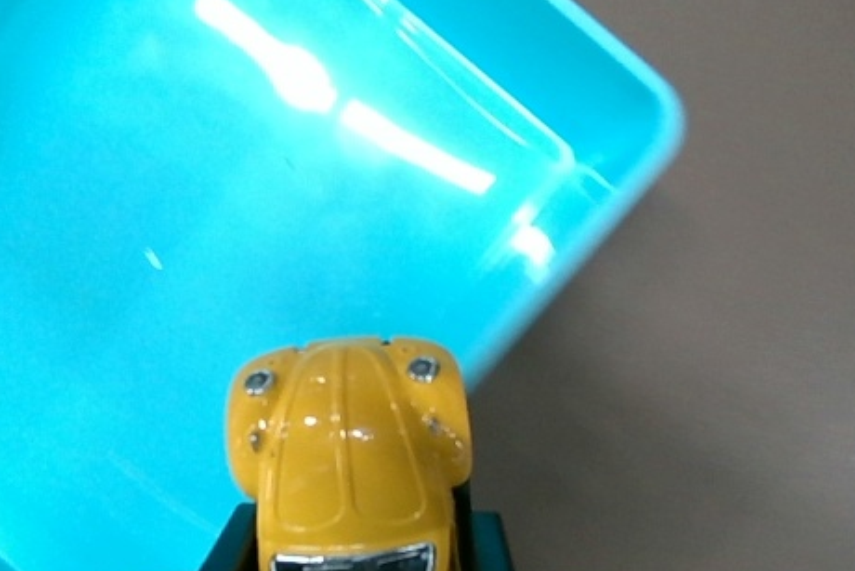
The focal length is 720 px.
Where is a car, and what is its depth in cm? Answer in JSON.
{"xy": [354, 499], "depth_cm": 13.1}
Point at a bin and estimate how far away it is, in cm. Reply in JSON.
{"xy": [93, 220], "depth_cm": 30.8}
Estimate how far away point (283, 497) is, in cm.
13.4
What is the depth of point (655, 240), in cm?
29.4
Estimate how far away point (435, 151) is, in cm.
29.4
